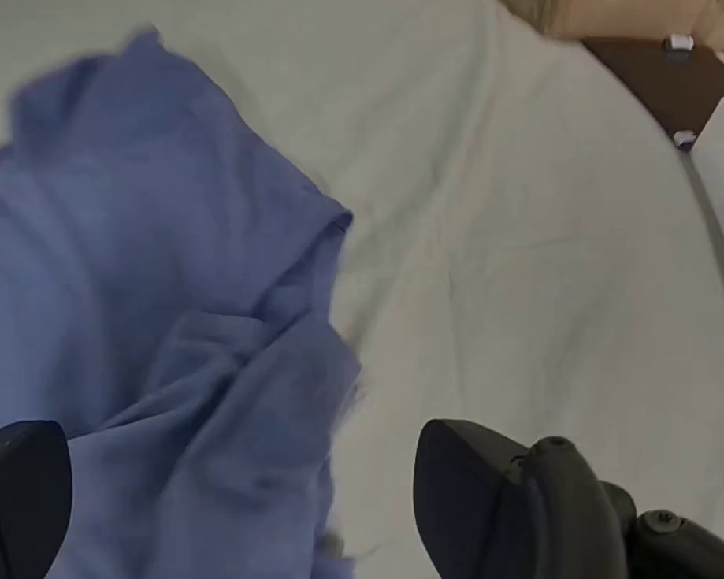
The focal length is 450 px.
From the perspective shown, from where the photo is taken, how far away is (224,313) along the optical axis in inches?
8.99

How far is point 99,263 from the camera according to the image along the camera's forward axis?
22.9 centimetres

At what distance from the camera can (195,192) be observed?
0.26 m

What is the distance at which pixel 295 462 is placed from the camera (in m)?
0.19

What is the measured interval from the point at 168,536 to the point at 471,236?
23.2 centimetres

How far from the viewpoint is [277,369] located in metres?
0.21

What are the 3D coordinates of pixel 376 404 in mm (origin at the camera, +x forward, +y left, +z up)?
(224, -9, -58)

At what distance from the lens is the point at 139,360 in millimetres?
211

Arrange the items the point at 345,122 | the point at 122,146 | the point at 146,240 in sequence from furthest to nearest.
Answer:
the point at 345,122
the point at 122,146
the point at 146,240

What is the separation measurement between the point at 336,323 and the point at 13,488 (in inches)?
7.44

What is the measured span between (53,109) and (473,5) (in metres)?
0.43

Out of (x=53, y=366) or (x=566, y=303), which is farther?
(x=566, y=303)

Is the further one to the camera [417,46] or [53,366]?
[417,46]

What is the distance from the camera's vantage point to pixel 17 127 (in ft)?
0.88

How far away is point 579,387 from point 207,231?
0.758ft

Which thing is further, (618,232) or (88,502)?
(618,232)

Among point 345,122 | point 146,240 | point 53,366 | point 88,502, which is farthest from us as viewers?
point 345,122

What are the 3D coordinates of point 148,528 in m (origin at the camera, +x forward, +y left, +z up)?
(0.175, 0.091, -0.116)

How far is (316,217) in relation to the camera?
0.842ft

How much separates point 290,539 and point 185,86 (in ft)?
0.98

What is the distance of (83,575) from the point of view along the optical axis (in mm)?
157

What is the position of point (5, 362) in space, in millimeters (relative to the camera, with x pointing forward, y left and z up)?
(196, 198, -49)

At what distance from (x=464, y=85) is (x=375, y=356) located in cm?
24.1
